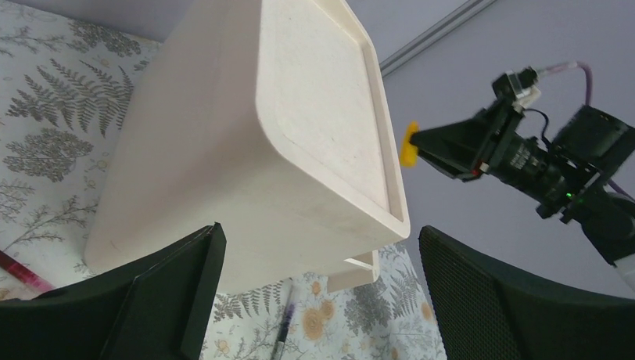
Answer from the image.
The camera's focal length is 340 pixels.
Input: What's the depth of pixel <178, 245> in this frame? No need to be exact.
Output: Around 5 inches
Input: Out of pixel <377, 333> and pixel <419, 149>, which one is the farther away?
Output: Pixel <377, 333>
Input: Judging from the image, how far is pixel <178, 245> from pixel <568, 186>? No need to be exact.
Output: Around 17 inches
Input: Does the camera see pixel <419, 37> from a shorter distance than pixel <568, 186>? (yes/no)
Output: No
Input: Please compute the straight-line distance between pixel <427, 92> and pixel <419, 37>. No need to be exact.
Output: Around 5 inches
